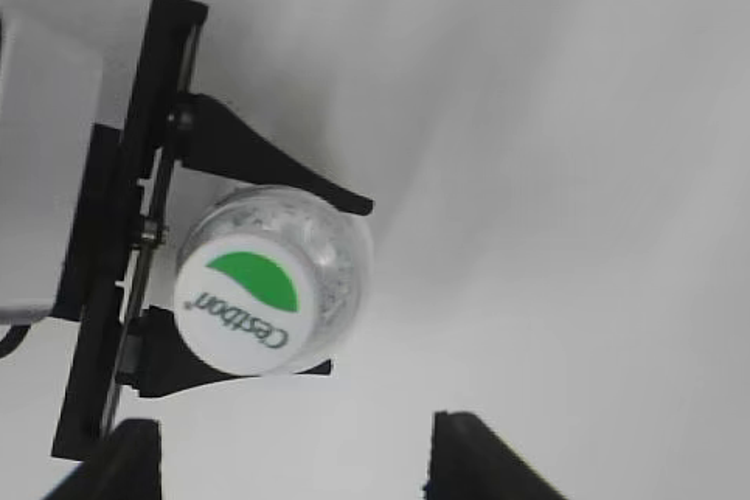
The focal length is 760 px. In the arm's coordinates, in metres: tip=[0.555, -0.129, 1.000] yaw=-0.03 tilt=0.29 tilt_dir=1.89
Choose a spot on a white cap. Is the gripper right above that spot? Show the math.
White cap: pixel (247, 291)
Going straight down, the gripper lands at: (329, 342)
Offset right in the picture ≈ -0.014 m
Offset up in the picture ≈ 0.024 m
Picture right, in the arm's axes = (cos(yaw), sin(yaw)) = (cos(-0.03), sin(-0.03)) = (1.000, -0.030)
Picture up, in the arm's axes = (-sin(yaw), cos(yaw)) = (0.030, 1.000)
Move = offset right · picture right + offset up · picture up = -0.014 · (1.000, -0.030) + 0.024 · (0.030, 1.000) = (-0.013, 0.024) m
New position = tip + move = (0.555, -0.129) + (-0.013, 0.024) = (0.542, -0.105) m
Length of the move = √((-0.013)² + 0.024²) = 0.027 m
Lined up (within 0.02 m)? 0.027 ≥ 0.02, so no
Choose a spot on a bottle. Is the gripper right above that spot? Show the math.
Bottle: pixel (275, 263)
Going straight down, the gripper lands at: (329, 342)
Offset right in the picture ≈ -0.008 m
Offset up in the picture ≈ 0.030 m
Picture right, in the arm's axes = (cos(yaw), sin(yaw)) = (cos(-0.03), sin(-0.03)) = (1.000, -0.030)
Picture up, in the arm's axes = (-sin(yaw), cos(yaw)) = (0.030, 1.000)
Move = offset right · picture right + offset up · picture up = -0.008 · (1.000, -0.030) + 0.030 · (0.030, 1.000) = (-0.007, 0.030) m
New position = tip + move = (0.555, -0.129) + (-0.007, 0.030) = (0.548, -0.099) m
Length of the move = √((-0.007)² + 0.030²) = 0.031 m
Lined up (within 0.02 m)? 0.031 ≥ 0.02, so no
